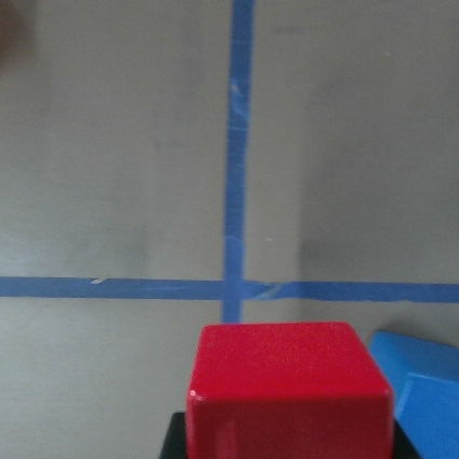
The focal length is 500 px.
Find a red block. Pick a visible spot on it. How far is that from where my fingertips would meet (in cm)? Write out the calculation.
Where the fingertips would meet: at (281, 441), depth ~ 16.0 cm
Red block: at (290, 400), depth ~ 11.5 cm
Forward = object depth - fingertip depth = 11.5 - 16.0 = -4.5 cm
Right of the fingertips ~ -0.1 cm
Down from the fingertips ~ -2.6 cm
Total distance = sqrt(forward**2 + right**2 + down**2) = sqrt((-4.5)**2 + (-0.1)**2 + (-2.6)**2) = 5.2 cm
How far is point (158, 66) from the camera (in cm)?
21.8
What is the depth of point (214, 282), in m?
0.242
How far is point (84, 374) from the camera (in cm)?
24.8
